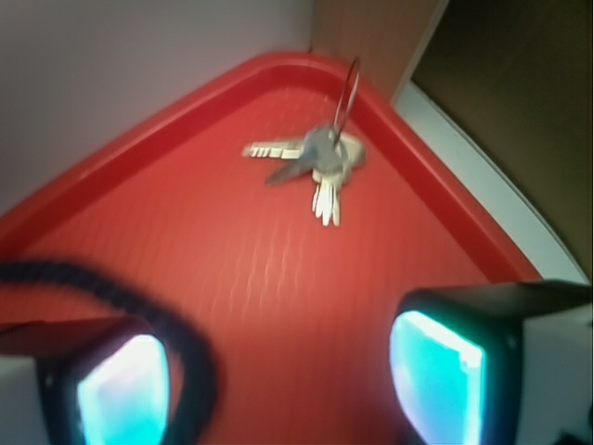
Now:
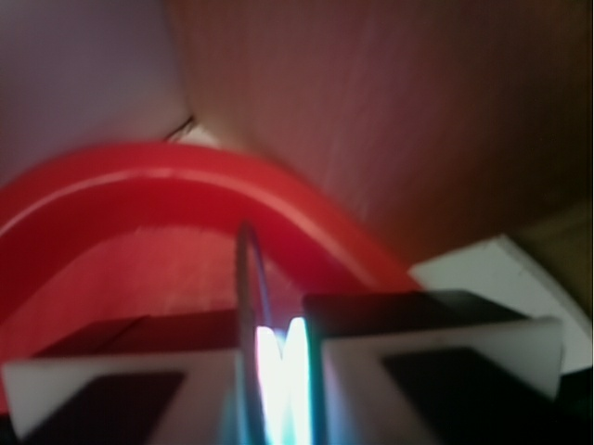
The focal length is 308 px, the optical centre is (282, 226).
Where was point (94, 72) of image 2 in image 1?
[282, 24]
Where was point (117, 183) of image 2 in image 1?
[283, 66]
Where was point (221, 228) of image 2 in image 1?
[318, 91]
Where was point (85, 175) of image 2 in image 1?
[272, 62]
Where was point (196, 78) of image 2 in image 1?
[316, 30]
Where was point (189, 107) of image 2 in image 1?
[310, 45]
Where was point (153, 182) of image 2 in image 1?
[296, 67]
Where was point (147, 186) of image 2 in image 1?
[293, 69]
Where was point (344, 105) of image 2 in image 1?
[366, 36]
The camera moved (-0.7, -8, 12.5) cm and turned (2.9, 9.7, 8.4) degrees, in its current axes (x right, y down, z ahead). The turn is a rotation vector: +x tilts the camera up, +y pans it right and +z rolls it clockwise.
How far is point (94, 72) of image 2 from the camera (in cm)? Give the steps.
Match in image 1: (282, 24)
Lens distortion: too large to triangulate
Depth ~ 6.6 cm
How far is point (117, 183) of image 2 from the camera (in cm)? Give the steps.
Match in image 1: (283, 66)
Lens distortion: small
Corrected for the turn = (283, 66) rotated by (-2.9, -9.7, -8.4) degrees = (209, 88)
Shift in y = 88 - 183 = -95 px
Pixels from centre = 88 - 226 = -138 px
Depth = (focal length * move down - pixels from centre * move ahead) / shift = (308 * (-8) - (-138) * 12.5) / (-95) = (-2464 - (-1725)) / (-95) = -739 / (-95) = 7.8 cm
